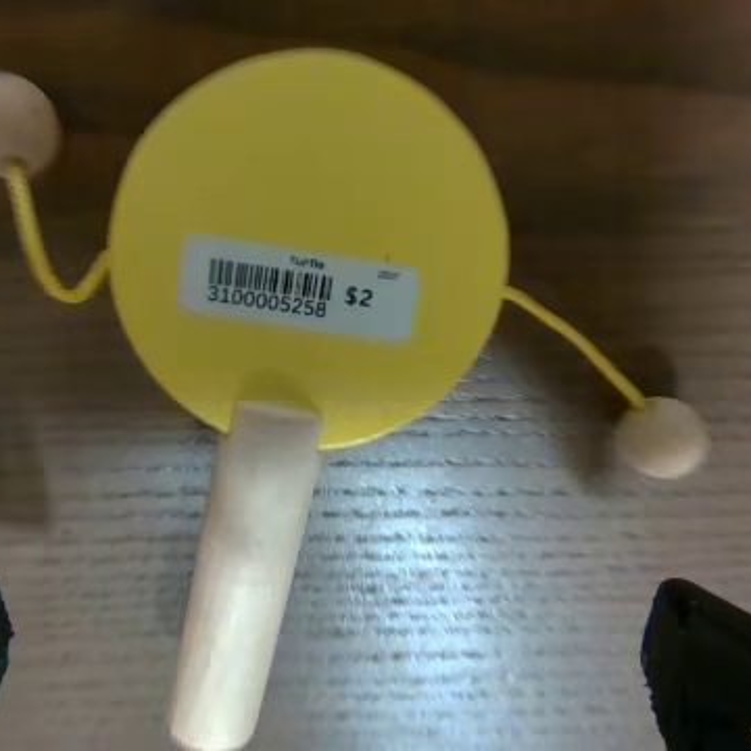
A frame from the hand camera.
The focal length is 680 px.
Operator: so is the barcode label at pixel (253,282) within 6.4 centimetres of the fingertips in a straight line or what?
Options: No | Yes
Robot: Yes
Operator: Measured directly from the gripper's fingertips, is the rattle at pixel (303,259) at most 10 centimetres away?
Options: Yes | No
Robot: Yes
